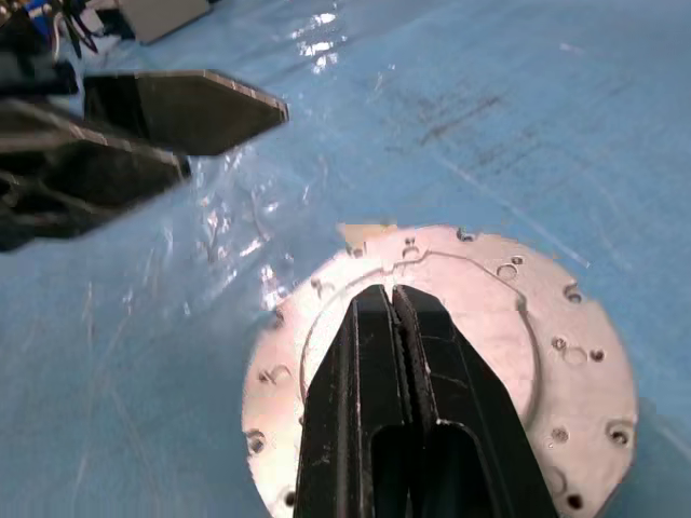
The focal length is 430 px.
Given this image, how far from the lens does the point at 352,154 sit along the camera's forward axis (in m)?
0.267

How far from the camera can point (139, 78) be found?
13.9cm

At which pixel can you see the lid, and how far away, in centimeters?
[540, 356], 9.9 centimeters

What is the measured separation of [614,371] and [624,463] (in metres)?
0.019

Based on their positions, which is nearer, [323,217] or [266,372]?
[266,372]

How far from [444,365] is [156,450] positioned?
5.67 inches

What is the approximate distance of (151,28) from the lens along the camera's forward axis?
1.881ft

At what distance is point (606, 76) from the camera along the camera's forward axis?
243 millimetres

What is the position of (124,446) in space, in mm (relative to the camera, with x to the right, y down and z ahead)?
(-88, 75, 171)

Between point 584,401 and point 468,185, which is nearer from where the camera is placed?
point 584,401

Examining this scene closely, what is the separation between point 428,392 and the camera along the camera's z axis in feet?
0.205

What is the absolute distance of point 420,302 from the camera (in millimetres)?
87

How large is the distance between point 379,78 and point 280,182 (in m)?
0.131

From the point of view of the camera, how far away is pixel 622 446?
85 millimetres

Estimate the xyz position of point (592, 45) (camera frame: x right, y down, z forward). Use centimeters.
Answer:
(16.2, -14.0, 27.0)

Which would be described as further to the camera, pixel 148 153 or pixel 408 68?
pixel 408 68

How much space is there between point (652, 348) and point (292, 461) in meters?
0.122

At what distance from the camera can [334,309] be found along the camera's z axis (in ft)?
0.397
